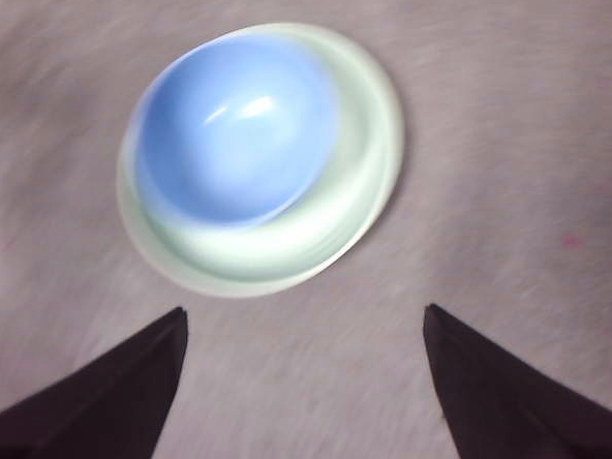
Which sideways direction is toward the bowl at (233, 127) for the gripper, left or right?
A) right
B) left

B

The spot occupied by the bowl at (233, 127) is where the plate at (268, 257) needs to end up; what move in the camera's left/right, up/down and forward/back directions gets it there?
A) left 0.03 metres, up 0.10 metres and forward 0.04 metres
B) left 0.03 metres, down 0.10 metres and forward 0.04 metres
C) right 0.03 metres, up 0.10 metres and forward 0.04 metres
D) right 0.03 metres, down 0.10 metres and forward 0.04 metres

A

